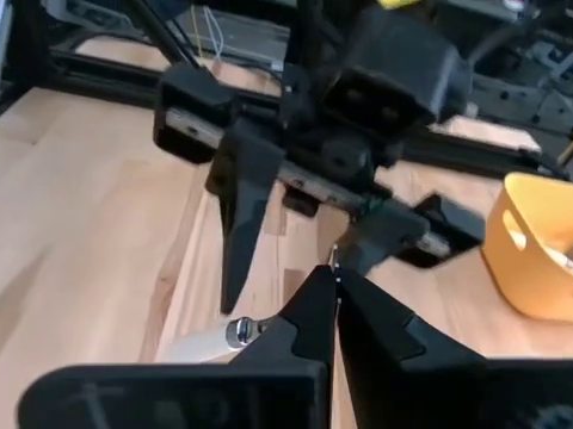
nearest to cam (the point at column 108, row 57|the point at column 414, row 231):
point at column 414, row 231
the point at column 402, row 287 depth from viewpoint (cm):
36.3
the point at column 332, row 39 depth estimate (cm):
22.2
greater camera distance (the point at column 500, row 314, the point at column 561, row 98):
point at column 561, row 98
